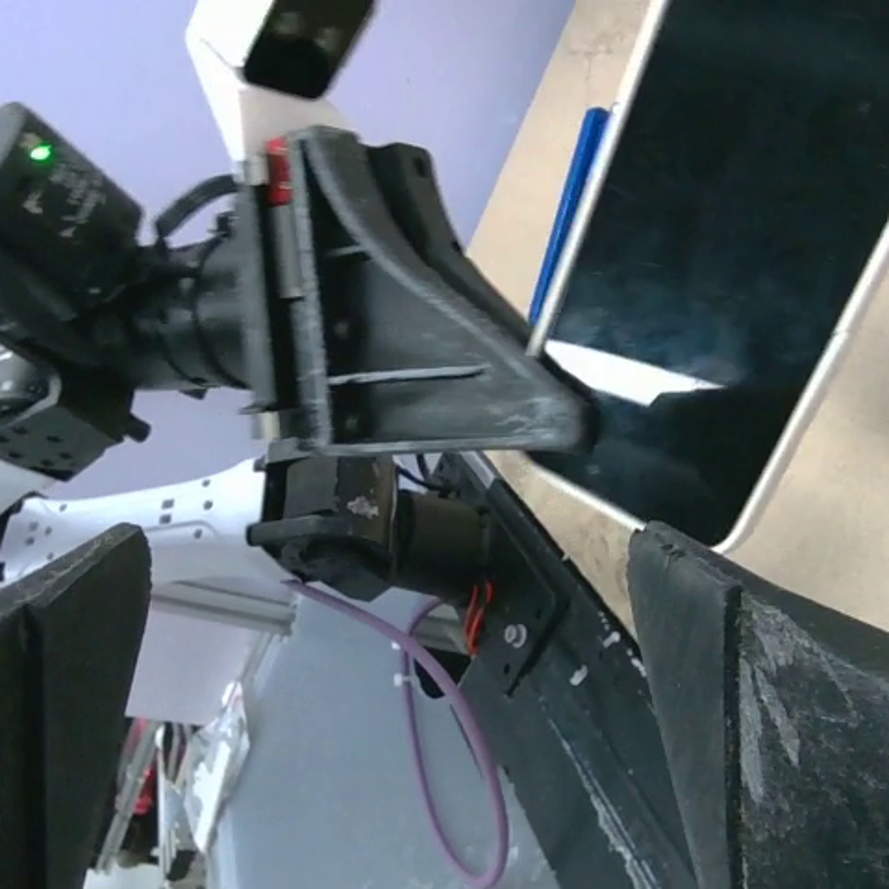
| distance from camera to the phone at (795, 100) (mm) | 180 |
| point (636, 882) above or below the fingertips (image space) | below |
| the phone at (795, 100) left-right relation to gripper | right |
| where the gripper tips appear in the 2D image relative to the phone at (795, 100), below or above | below |
